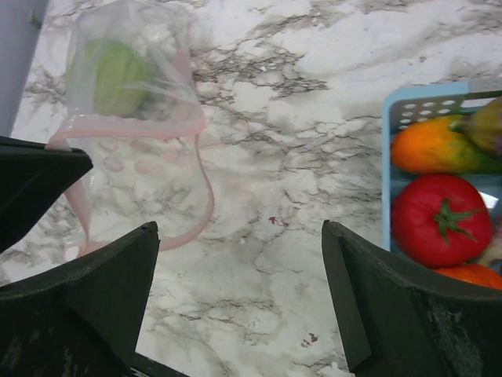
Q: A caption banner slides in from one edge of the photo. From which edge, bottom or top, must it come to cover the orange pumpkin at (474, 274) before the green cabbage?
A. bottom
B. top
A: A
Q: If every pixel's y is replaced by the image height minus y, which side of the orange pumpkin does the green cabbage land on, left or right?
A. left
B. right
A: A
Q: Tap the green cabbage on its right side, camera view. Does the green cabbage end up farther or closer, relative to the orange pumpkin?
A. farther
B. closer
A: A
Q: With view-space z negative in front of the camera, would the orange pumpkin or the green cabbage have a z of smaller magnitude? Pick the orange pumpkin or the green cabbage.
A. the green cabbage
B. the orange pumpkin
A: B
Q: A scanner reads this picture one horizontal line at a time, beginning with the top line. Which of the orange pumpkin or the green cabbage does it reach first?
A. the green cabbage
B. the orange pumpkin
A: A
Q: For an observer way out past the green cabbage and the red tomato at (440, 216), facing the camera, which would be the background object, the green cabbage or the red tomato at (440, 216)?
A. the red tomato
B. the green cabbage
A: A
